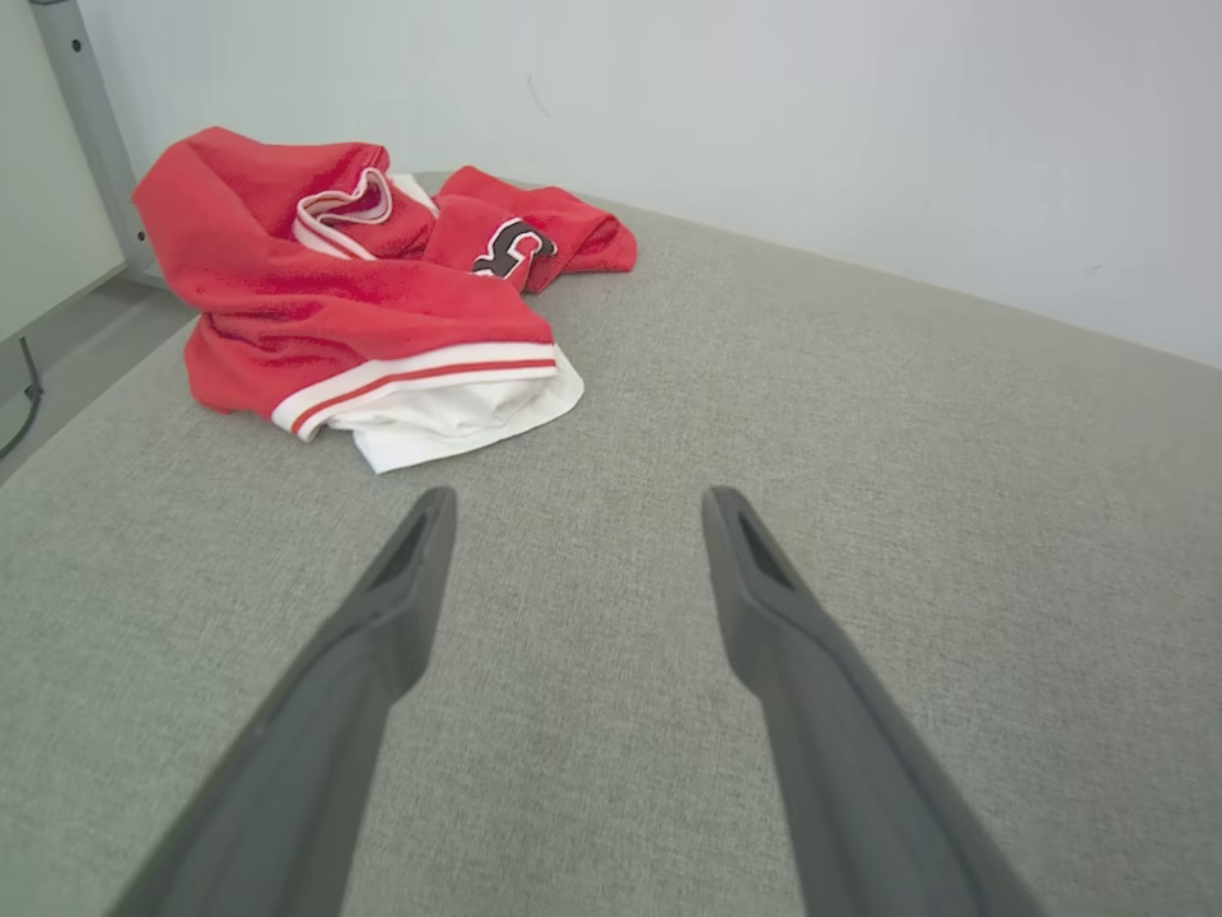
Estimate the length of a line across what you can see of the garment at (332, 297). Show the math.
Physical span ≈ 19.0 cm
Edge pixels: (157, 255), (561, 353)
Span in the image = √((561 − 157)² + (353 − 255)²) = 416 px
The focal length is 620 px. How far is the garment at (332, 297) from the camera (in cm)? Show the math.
Distance = focal length × physical span / span in the image = 620 × 19.0 / 416 = 28.3 cm
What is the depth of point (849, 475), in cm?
28.5
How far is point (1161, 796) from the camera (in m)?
0.212
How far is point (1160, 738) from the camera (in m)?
0.224
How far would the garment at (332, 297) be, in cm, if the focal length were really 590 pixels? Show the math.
Distance = focal length × physical span / span in the image = 590 × 19.0 / 416 = 26.9 cm
